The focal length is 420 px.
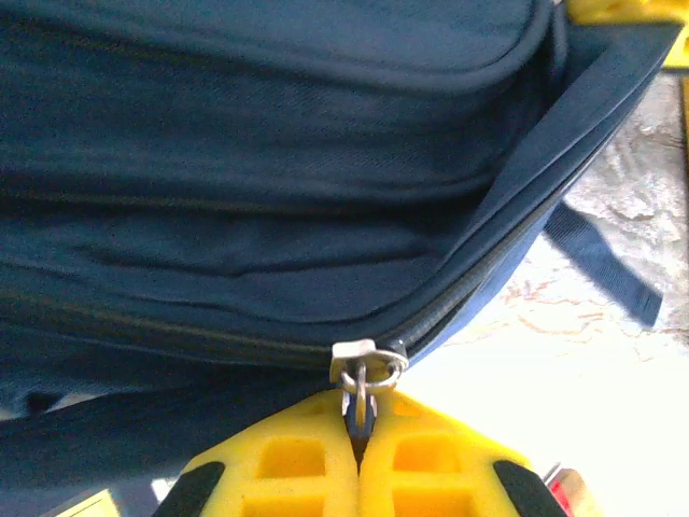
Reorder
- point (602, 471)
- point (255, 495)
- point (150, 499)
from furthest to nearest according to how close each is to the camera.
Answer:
point (602, 471)
point (150, 499)
point (255, 495)

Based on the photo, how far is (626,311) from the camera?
250mm

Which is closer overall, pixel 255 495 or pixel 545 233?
pixel 255 495

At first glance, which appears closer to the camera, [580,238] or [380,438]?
[380,438]

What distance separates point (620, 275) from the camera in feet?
0.83

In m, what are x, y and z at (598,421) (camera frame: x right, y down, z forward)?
(0.135, 0.088, 0.227)

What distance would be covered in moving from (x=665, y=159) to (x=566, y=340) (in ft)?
0.54

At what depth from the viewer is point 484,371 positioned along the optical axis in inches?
8.27

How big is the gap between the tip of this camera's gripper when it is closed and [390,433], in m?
0.02

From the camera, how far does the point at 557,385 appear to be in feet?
0.73

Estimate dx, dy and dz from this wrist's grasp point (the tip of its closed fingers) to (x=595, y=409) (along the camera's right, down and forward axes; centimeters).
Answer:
(13.3, 4.7, 13.5)

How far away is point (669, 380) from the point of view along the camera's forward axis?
0.25m

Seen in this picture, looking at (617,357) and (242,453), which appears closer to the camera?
(242,453)

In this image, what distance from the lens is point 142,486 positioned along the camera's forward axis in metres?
0.14

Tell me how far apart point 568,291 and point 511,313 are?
43 millimetres

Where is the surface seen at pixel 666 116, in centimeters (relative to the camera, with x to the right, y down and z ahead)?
(22.9, -10.3, 30.1)

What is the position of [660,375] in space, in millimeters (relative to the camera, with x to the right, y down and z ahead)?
(185, 69, 249)

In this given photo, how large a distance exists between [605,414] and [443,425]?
208 mm

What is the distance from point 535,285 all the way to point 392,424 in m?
0.18

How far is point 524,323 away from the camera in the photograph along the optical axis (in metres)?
0.22

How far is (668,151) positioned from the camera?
294 mm

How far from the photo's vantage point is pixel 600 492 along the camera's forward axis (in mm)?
218

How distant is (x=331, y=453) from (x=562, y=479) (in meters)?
0.20

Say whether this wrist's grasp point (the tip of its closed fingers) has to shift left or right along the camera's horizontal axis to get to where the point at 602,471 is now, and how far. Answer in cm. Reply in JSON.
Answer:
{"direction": "right", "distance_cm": 13.3}

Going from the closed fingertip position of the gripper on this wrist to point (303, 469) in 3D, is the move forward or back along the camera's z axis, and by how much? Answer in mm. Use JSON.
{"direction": "back", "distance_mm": 22}

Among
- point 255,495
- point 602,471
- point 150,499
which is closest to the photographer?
point 255,495

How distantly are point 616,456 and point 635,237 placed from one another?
13.2cm
